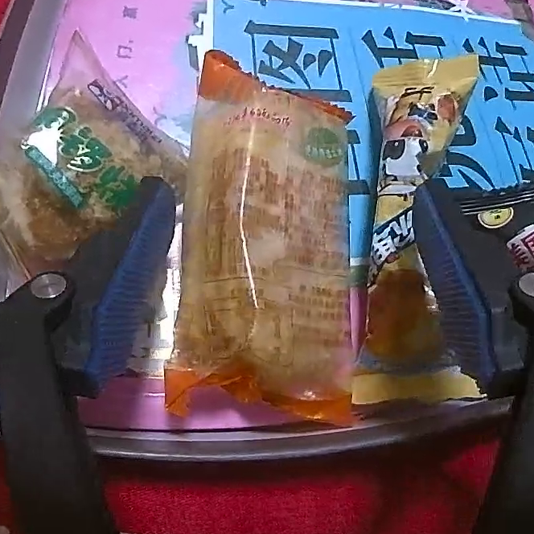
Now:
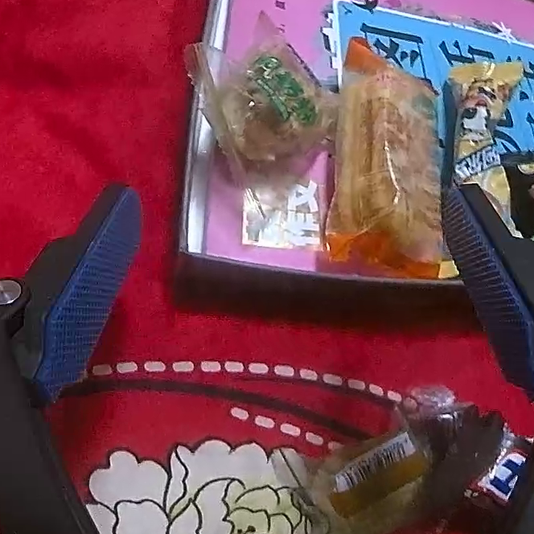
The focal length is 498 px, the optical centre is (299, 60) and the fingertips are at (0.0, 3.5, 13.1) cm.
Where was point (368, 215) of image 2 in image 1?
[218, 346]
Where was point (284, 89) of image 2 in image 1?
[75, 158]
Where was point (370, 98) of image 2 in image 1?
[225, 150]
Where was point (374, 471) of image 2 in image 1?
out of view
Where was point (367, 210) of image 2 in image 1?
[217, 338]
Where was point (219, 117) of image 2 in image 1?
out of view
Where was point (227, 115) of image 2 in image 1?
[2, 203]
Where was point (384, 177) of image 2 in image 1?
[238, 288]
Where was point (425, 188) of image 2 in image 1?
[320, 285]
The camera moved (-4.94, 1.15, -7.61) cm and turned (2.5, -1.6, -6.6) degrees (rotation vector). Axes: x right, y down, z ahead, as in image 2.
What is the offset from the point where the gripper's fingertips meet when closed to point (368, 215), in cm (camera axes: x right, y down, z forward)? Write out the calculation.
Match in image 1: (218, 346)
Lens distortion: too large to triangulate
Depth ≈ 17.3 cm
Right of the camera ≈ 2.5 cm
Down from the camera ≈ 5.6 cm
Offset = (right, down, depth) − fingertips = (2.5, 5.6, 17.3) − (0.0, 3.5, 13.1) = (2.5, 2.1, 4.2) cm
Between the fingers? no
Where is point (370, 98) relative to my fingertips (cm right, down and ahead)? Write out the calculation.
Match in image 1: (225, 150)
Lens distortion: small
Without the rotation = (225, 150) rotated by (-2.5, 1.6, 6.6) degrees = (227, 164)
Disparity in x = 227 − 370 = -143 px
Pixels from centre = 227 − 299 = -72 px
Depth = (focal length × move right − pixels from centre × move ahead) / disparity = (498 × (-4.94) − (-72) × (-7.61)) / (-143) = (-2460.12 − 547.92) / (-143) = -3008.04 / (-143) = 21.0 cm
Right of the camera = (x − centre x) × depth / focal length = (370 − 299) × 21.0 / 498 = 3.0 cm
Down from the camera = (y − centre y) × depth / focal length = (98 − 60) × 21.0 / 498 = 1.6 cm
Offset = (right, down, depth) − fingertips = (3.0, 1.6, 21.0) − (0.0, 3.5, 13.1) = (3.0, -1.9, 7.9) cm
Between the fingers? no
